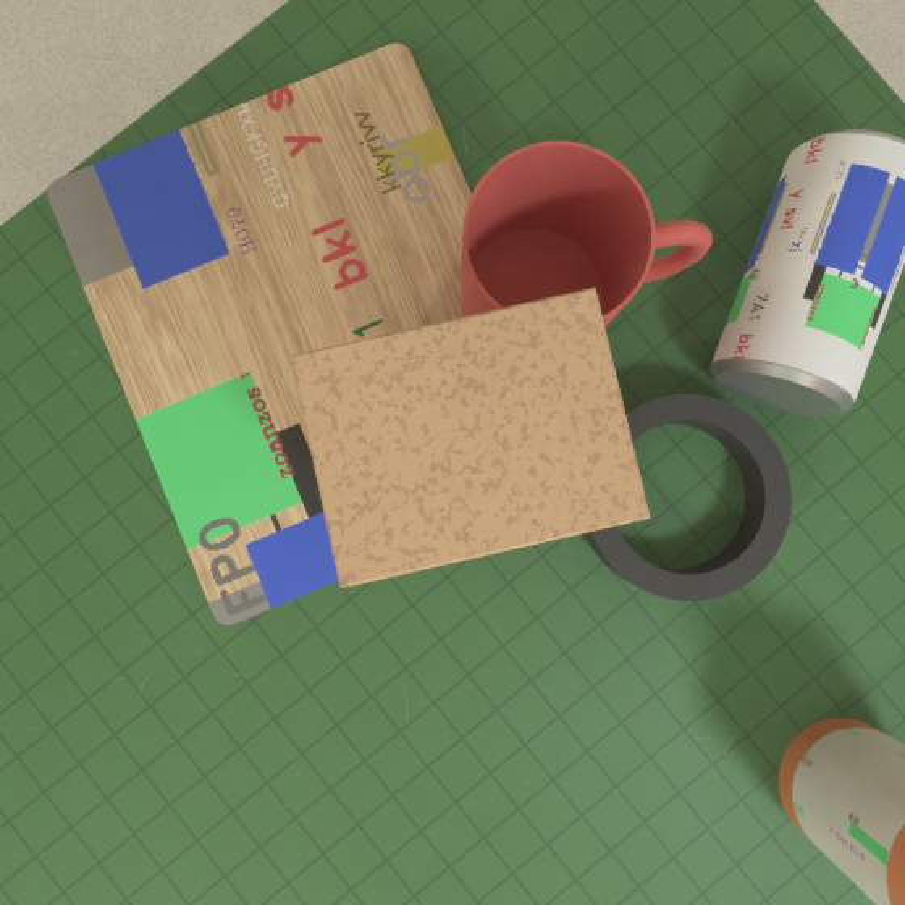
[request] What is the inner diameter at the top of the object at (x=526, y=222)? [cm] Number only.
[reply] 7.3
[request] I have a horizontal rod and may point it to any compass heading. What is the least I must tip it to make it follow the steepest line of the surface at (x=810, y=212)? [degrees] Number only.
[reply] 44
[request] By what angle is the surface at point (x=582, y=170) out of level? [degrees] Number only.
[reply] 90
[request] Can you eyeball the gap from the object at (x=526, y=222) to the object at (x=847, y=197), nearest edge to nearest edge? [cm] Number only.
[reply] 3.0
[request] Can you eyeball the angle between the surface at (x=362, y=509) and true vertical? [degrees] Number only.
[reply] 90
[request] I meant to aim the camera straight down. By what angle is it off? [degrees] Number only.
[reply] 3
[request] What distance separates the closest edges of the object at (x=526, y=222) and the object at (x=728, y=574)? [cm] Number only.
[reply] 3.9
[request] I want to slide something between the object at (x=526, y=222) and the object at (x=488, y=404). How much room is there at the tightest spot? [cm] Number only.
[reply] 0.6
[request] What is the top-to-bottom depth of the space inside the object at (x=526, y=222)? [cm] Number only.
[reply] 9.1
